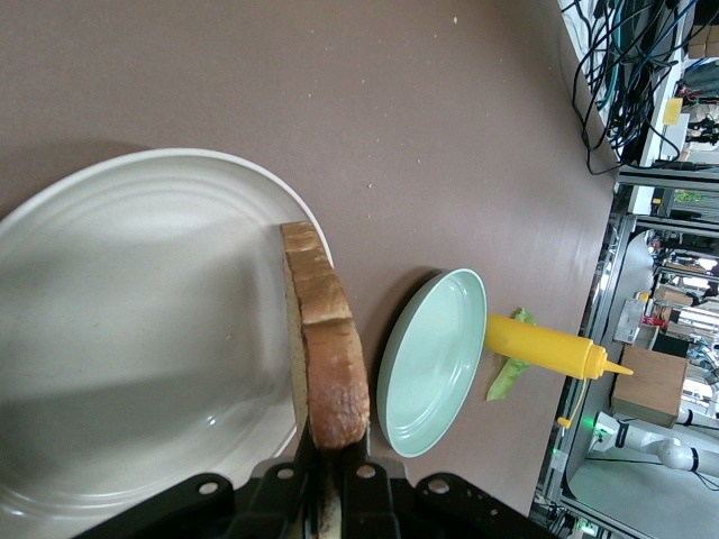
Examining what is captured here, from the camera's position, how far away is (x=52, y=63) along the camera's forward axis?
163mm

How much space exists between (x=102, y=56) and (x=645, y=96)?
1.158 metres

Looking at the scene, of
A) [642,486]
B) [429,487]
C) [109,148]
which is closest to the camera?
[429,487]

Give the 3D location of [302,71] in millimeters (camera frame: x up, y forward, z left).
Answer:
(121, 258, 36)

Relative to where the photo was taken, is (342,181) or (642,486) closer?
(342,181)

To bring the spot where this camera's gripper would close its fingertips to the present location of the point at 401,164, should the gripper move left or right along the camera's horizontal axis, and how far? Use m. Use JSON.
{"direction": "right", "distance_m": 0.042}

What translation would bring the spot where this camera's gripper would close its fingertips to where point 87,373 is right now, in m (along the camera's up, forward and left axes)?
(0.019, 0.026, 0.111)

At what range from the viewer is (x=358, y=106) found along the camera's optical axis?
30.3 cm

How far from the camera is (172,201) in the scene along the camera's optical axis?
7.96 inches

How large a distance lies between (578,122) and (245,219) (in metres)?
0.711

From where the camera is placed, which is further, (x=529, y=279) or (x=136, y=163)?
(x=529, y=279)

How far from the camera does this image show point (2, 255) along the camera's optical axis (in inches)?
5.89

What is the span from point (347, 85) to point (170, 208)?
0.152 m

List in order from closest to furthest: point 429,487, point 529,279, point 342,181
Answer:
point 429,487 < point 342,181 < point 529,279

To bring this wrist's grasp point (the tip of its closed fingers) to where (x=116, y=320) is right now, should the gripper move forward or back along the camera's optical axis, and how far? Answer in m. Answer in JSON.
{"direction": "forward", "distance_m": 0.031}

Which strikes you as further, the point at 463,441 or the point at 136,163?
the point at 463,441

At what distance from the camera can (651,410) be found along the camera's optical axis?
8.078ft

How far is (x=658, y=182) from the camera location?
3.781ft

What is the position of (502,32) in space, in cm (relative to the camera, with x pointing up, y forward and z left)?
(25.2, 44.9, -14.5)

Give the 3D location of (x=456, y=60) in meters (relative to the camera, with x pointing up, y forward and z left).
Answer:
(0.193, 0.390, -0.084)

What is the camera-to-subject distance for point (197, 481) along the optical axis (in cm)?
11.0

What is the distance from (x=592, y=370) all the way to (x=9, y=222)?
1.757 feet

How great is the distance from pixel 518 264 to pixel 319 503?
595 mm

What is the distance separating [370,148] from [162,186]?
0.554ft

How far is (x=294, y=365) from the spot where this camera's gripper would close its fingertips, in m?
0.048

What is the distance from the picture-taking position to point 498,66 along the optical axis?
46.0cm

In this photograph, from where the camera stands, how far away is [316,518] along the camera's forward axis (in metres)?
0.126
